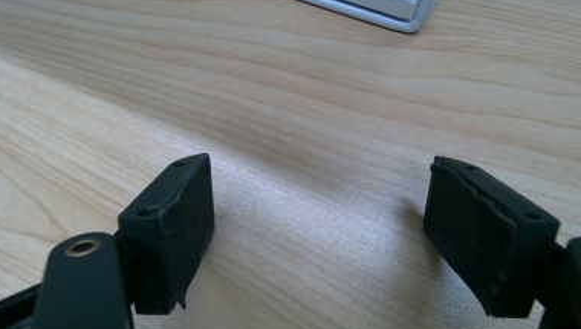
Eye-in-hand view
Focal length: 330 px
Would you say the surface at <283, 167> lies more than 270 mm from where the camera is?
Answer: No
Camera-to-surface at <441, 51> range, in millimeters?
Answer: Around 142 mm
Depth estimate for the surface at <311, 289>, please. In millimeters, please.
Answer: Around 96 mm
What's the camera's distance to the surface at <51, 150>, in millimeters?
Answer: Around 118 mm
